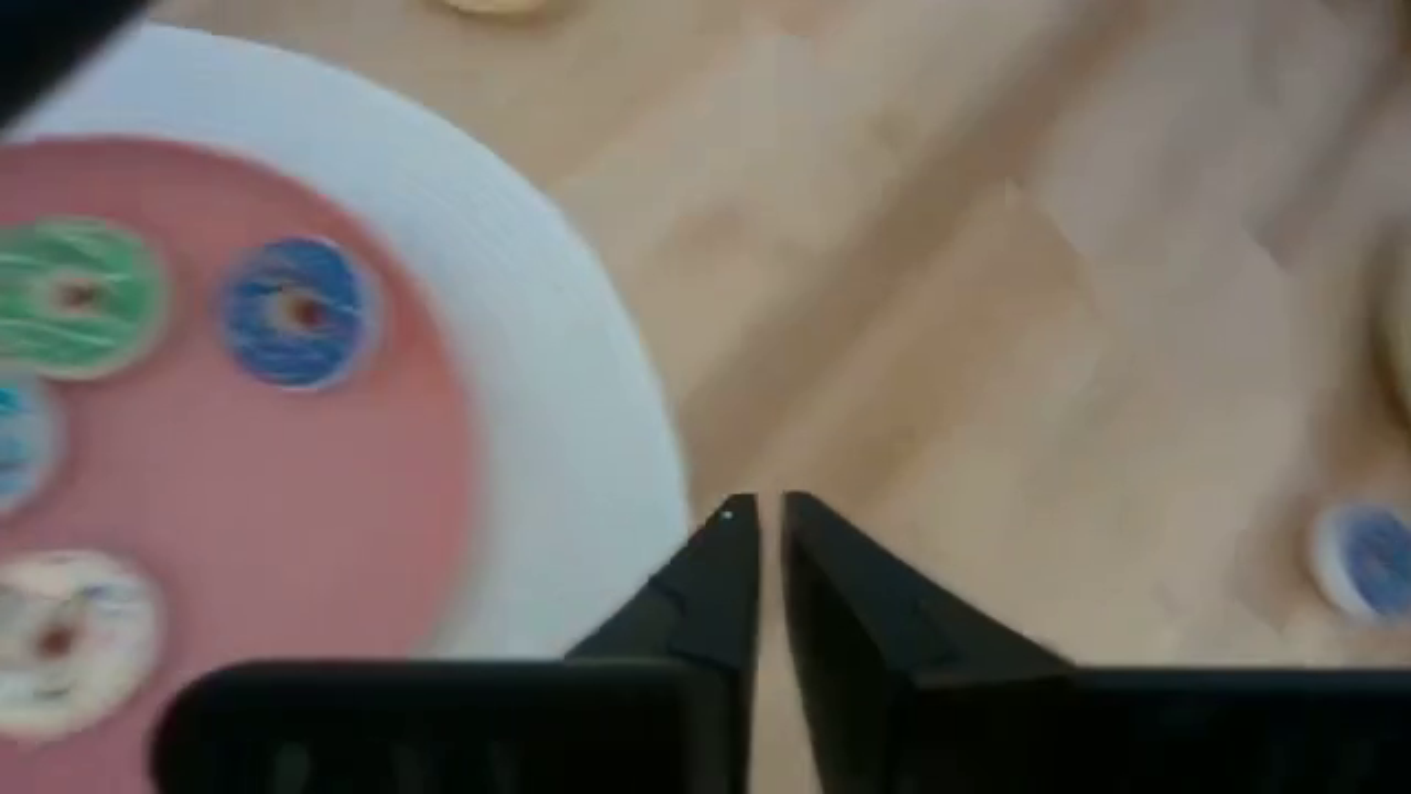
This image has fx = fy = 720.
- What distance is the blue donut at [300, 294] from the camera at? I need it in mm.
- I'd estimate 218 millimetres.
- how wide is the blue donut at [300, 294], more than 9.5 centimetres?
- no
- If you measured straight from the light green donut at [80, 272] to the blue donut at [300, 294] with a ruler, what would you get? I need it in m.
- I get 0.061 metres.
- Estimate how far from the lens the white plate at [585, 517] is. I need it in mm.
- Depth: 249 millimetres.
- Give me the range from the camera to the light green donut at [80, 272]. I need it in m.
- About 0.208 metres.
